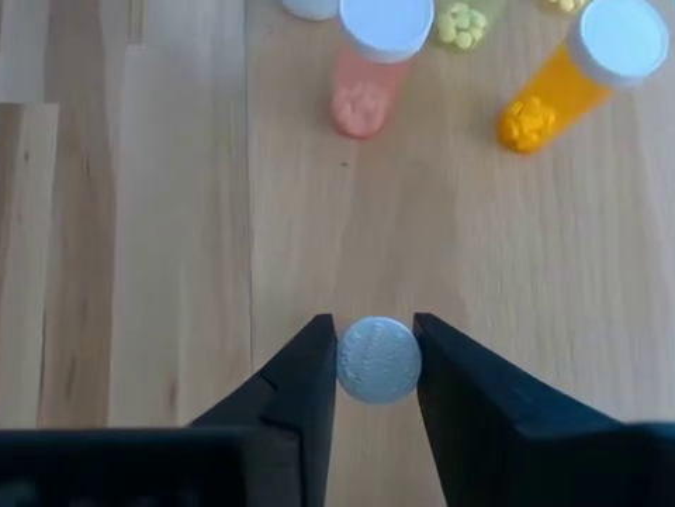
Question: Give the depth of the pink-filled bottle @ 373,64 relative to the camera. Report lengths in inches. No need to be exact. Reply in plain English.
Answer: The depth at the pink-filled bottle @ 373,64 is 5 in.

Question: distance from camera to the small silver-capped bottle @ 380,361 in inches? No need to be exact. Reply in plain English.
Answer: Judging by eye, the small silver-capped bottle @ 380,361 is 4 in from the camera.

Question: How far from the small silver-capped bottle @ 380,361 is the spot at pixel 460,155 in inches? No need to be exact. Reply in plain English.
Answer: The distance from the spot at pixel 460,155 to the small silver-capped bottle @ 380,361 is 5 in.

